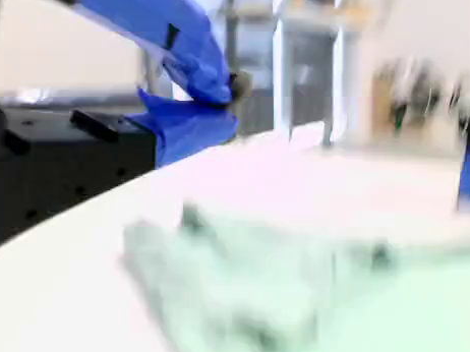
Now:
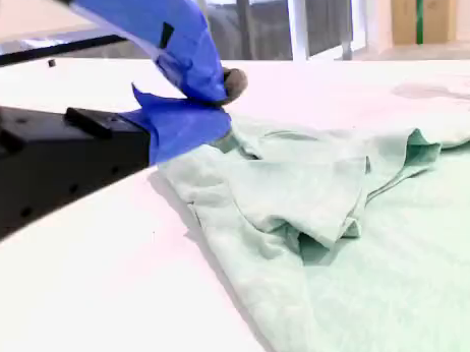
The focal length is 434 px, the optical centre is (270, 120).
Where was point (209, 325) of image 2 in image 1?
out of view
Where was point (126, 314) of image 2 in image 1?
out of view
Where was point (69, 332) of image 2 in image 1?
out of view
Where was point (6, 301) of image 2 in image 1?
out of view
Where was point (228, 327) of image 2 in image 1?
out of view
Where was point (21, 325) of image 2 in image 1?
out of view
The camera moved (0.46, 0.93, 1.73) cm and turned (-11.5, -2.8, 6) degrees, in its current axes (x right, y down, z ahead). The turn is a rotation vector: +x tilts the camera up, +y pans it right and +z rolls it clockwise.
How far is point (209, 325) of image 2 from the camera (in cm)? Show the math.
Match in image 1: out of view, so can't triangulate
Depth ≈ 14.9 cm
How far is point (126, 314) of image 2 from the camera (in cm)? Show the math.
Match in image 1: out of view, so can't triangulate
Depth ≈ 15.7 cm
